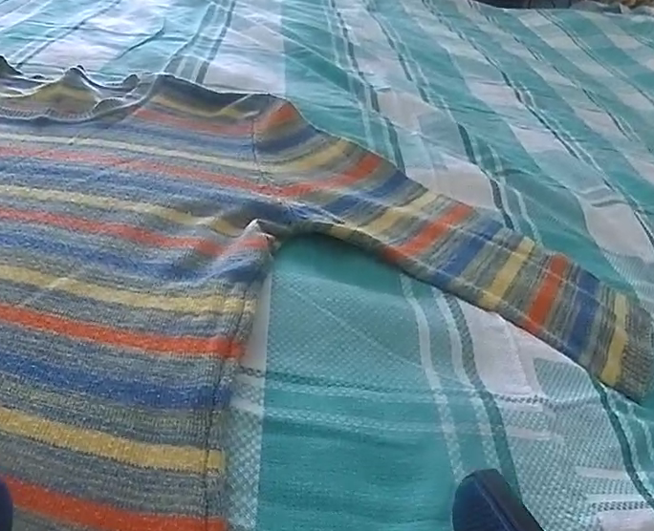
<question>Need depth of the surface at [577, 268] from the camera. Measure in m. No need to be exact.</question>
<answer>0.38 meters</answer>
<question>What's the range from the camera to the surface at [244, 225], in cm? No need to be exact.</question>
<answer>32 centimeters</answer>
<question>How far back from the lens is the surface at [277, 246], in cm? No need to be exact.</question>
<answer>31 centimeters</answer>
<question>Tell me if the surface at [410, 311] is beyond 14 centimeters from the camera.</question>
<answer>Yes</answer>
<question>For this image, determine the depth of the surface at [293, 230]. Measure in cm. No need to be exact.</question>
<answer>33 centimeters</answer>
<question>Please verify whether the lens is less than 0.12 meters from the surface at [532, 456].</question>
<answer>No</answer>
